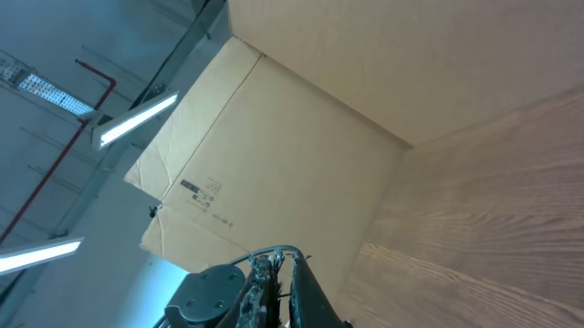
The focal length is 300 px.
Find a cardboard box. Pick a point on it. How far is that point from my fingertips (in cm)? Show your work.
Where the fingertips would meet: at (289, 270), depth ≈ 9.5 cm
Cardboard box: at (265, 164), depth ≈ 108.0 cm
Forward = object depth − fingertip depth = 108.0 − 9.5 = 98.5 cm
Right of the fingertips ≈ -8.9 cm
Down from the fingertips ≈ -2.7 cm
Total distance = √(forward² + right² + down²) = √(98.5² + (-8.9)² + (-2.7)²) = 98.9 cm
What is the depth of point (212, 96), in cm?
111.7
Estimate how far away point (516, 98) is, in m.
0.62
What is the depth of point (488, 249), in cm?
51.9
